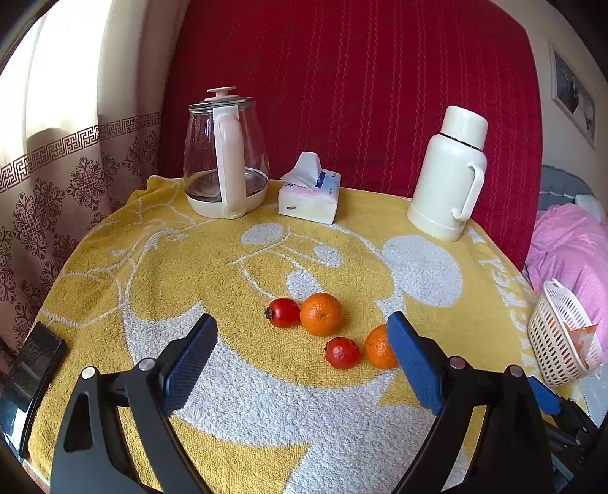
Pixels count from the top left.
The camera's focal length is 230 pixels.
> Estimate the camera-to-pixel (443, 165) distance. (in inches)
12.8 inches
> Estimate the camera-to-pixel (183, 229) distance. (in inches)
12.6 inches
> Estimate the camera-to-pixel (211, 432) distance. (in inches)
4.9 inches
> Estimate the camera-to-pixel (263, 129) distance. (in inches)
28.1 inches
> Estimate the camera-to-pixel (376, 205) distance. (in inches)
17.6 inches
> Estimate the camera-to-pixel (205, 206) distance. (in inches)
13.7 inches
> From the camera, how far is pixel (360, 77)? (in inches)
24.7 inches
